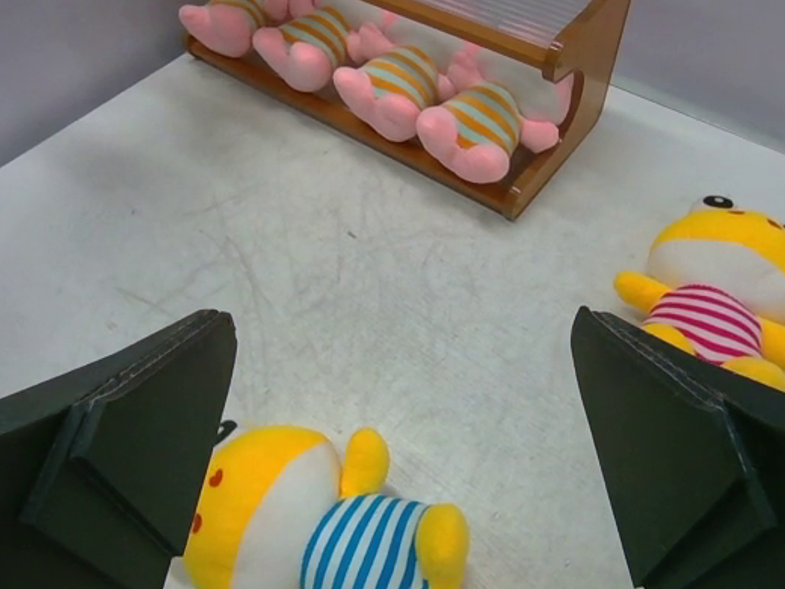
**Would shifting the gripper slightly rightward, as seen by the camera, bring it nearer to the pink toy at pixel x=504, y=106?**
Yes

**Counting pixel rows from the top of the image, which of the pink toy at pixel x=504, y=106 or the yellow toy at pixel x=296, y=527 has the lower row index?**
The pink toy

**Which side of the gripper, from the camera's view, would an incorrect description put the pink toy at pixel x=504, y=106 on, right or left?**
Left

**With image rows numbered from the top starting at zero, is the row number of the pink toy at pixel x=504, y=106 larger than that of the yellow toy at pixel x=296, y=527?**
No

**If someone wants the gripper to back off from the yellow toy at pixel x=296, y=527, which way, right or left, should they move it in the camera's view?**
Right

